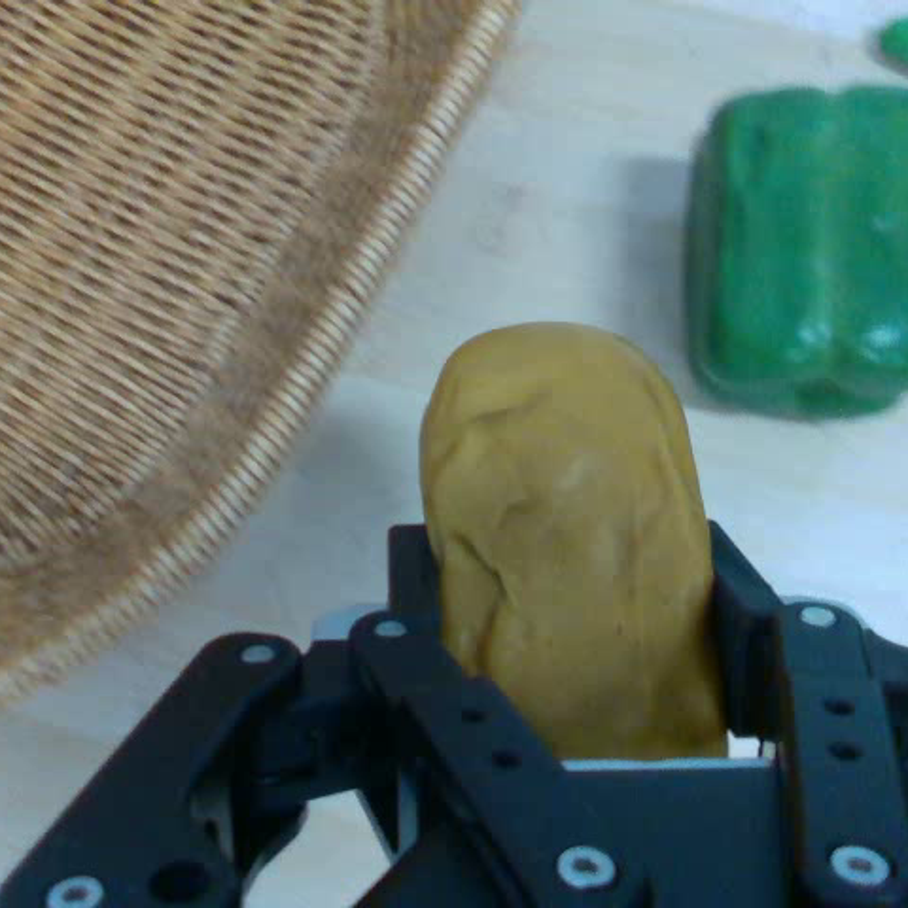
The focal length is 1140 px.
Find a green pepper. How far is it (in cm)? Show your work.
Location: (831, 199)
Edges: (831, 95), (831, 415)
Apparent size = 415 - 95 = 320 px
Actual size: about 8.2 cm
Distance from the camera = focal length * actual size / apparent size = 1140 * 8.2 / 320 = 29.2 cm
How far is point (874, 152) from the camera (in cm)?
28.0
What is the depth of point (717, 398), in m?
0.330
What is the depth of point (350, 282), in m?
0.262
